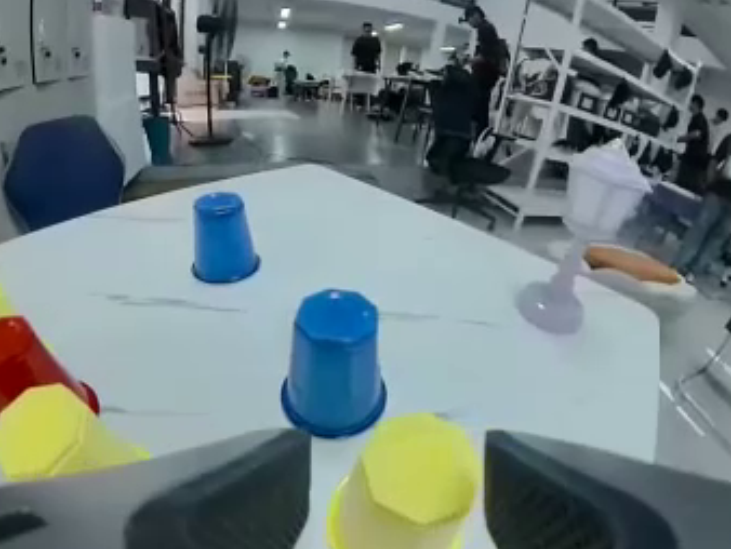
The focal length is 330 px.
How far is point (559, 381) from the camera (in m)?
0.26
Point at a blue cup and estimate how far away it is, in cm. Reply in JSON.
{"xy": [331, 392], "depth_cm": 18.1}
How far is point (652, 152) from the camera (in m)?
2.80
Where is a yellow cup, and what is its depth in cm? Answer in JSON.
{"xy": [399, 511], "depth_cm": 10.2}
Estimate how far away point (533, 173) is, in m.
2.35
